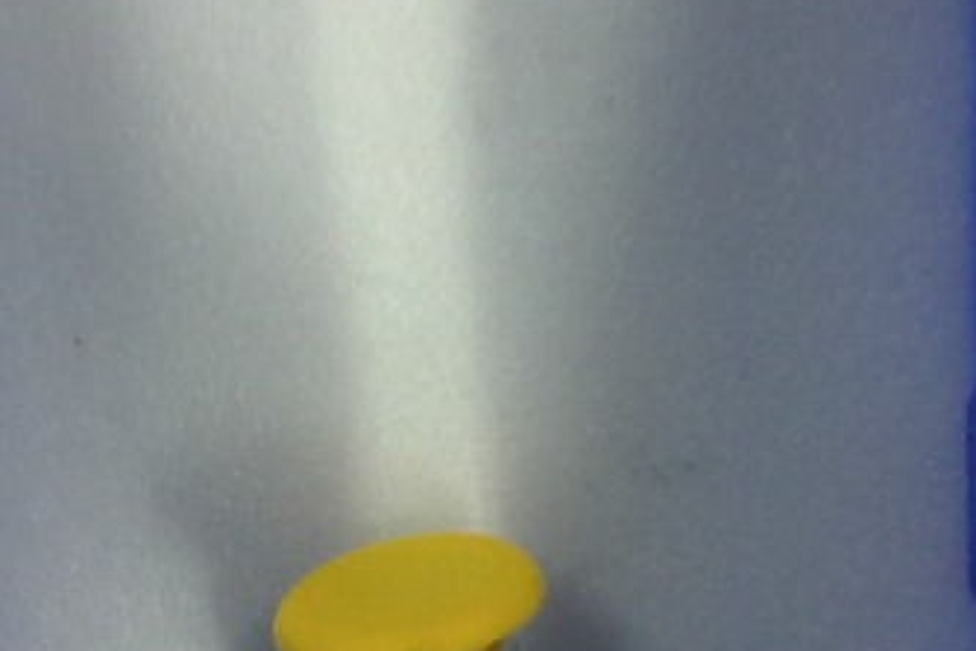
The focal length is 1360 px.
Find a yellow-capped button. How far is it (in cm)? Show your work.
Position in the image: (403, 614)
Edge pixels: (277, 636), (543, 592)
Size in pixels = √((543 - 277)² + (636 - 592)²) = 270 px
True size ≈ 3.8 cm
Depth = focal length × true size / size in pixels = 1360 × 3.8 / 270 = 19.1 cm
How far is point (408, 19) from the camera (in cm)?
20.4
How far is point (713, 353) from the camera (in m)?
0.214
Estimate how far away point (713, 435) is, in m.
0.216
